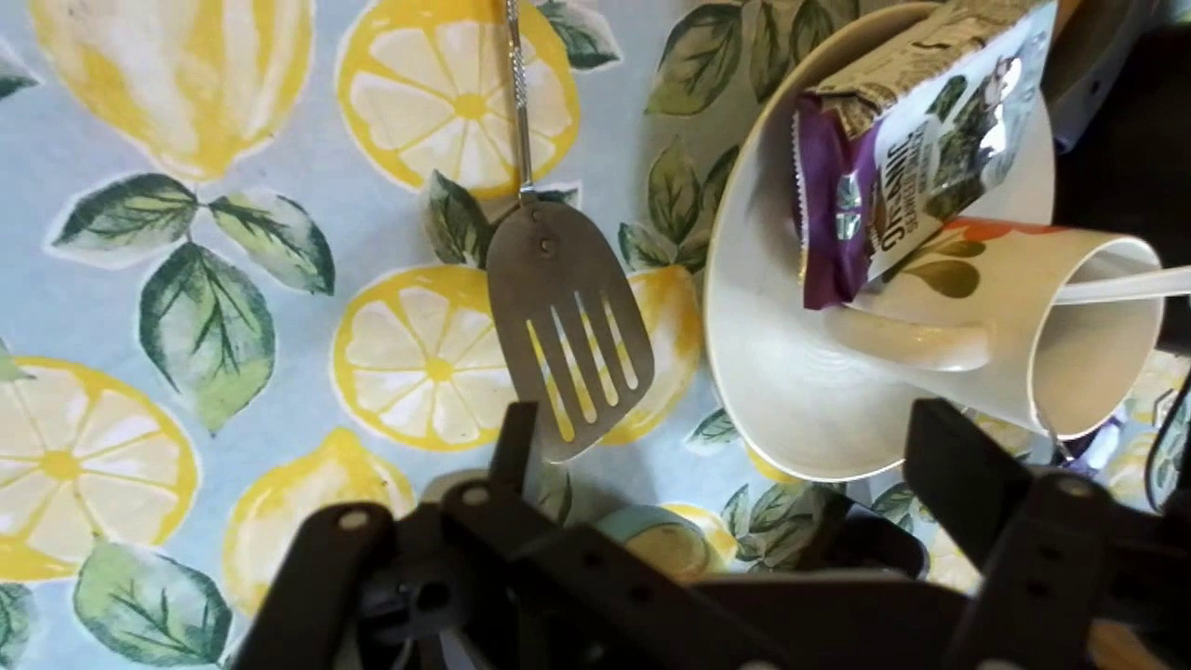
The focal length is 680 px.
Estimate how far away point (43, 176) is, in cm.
18.6
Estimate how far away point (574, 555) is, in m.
0.092
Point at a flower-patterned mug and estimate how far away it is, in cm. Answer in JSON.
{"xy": [961, 324], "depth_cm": 26.9}
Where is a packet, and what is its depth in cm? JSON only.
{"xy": [912, 119], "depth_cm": 24.3}
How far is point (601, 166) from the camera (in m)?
0.264
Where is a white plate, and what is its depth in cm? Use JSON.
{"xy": [816, 408], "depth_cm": 34.4}
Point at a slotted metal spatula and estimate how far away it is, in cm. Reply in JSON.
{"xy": [560, 294], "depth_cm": 25.5}
